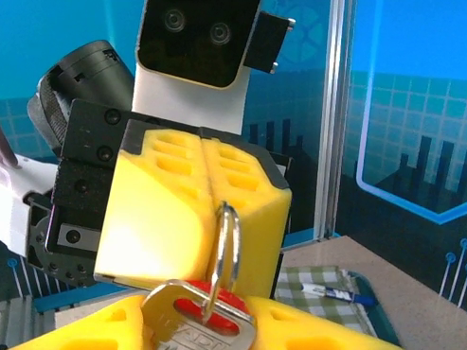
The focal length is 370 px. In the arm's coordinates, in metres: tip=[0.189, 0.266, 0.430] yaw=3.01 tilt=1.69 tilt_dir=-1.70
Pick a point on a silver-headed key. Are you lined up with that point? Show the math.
Silver-headed key: at (184, 339)
Spot straight below the gripper: (200, 317)
Error right in the picture ≈ -0.004 m
Error up in the picture ≈ -0.011 m
Picture right, in the arm's axes = (cos(yaw), sin(yaw)) = (cos(3.01), sin(3.01)) = (-0.991, 0.131)
Picture up, in the arm's axes = (-sin(yaw), cos(yaw)) = (-0.131, -0.991)
Move = error right * picture right + error up * picture up = -0.004 * (-0.991, 0.131) + (-0.011) * (-0.131, -0.991) = (0.005, 0.010) m
New position = tip + move = (0.189, 0.266) + (0.005, 0.010) = (0.194, 0.276) m
Length of the move = sqrt(0.005^2 + 0.010^2) = 0.011 m
Lined up (within 0.02 m)? 0.011 < 0.02, so yes
